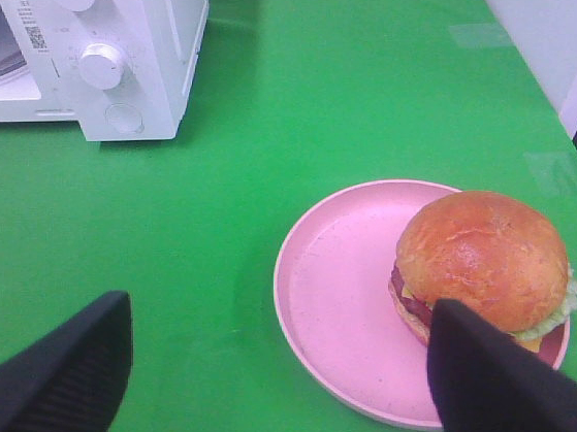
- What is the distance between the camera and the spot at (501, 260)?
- 28.8 centimetres
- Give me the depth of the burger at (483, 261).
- 29.0 centimetres
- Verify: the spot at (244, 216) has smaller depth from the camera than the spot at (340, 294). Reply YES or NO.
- NO
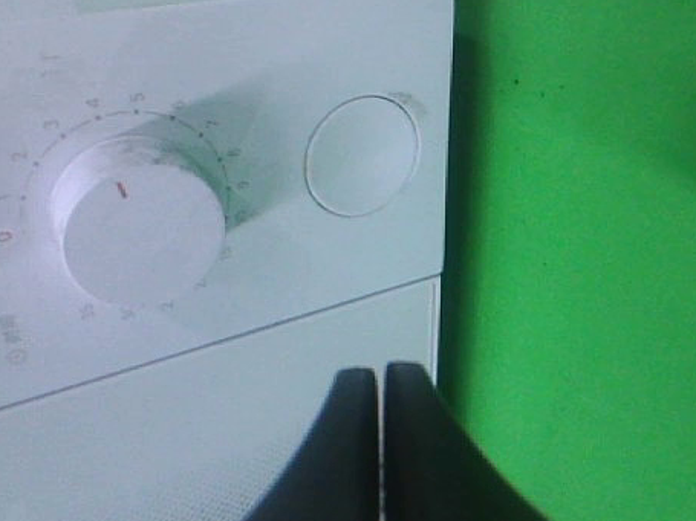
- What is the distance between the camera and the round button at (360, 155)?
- 20.4 centimetres
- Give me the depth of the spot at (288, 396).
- 23.6 centimetres
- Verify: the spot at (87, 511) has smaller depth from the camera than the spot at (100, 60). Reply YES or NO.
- NO
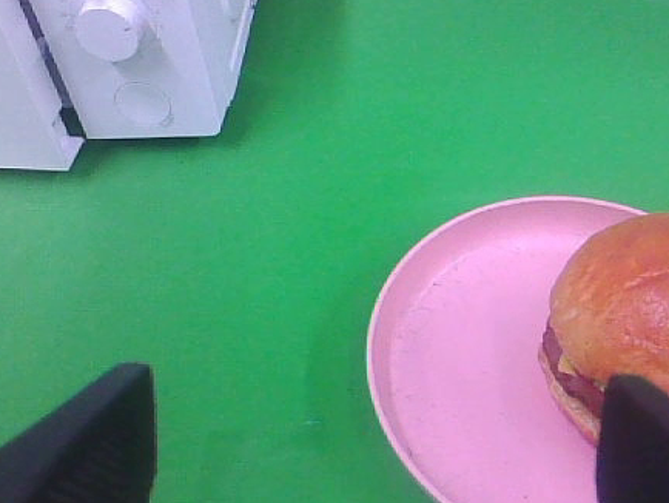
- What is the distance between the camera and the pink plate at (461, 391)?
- 38.5 centimetres
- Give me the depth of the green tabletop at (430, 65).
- 57.2 centimetres
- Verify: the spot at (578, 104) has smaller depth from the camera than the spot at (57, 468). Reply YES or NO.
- NO
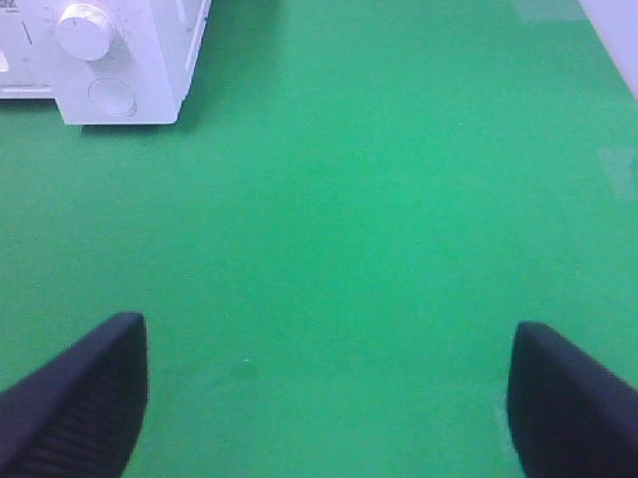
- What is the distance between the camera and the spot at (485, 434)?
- 35.5 centimetres
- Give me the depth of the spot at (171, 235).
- 45.1 centimetres
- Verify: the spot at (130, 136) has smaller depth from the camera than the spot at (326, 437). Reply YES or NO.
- NO
